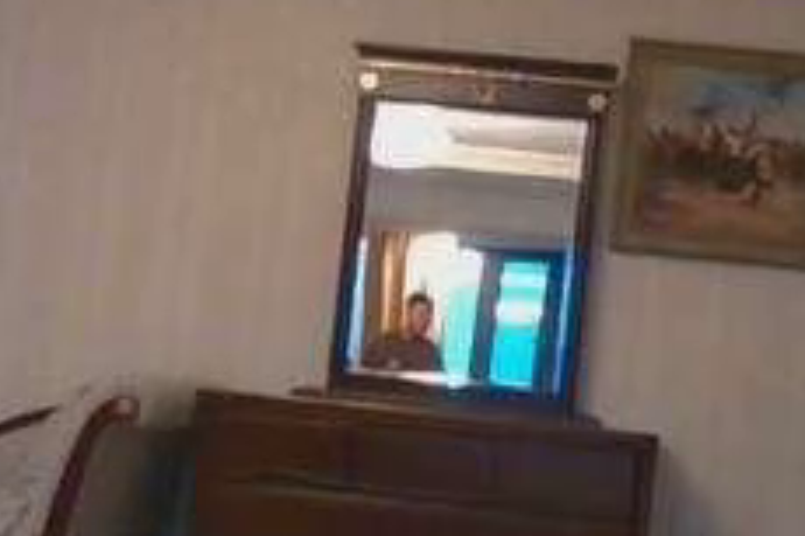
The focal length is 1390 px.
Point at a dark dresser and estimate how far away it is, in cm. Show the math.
Location: (474, 509)
Opposite edges: (193, 496), (650, 524)
Size in pixels = √((650 - 193)² + (524 - 496)²) = 458 px
True size ≈ 112.5 cm
Distance from the camera = focal length · true size / size in pixels = 1390 · 112.5 / 458 = 341.4 cm
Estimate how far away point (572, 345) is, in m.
3.851
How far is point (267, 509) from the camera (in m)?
3.390
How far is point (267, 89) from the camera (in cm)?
392.8
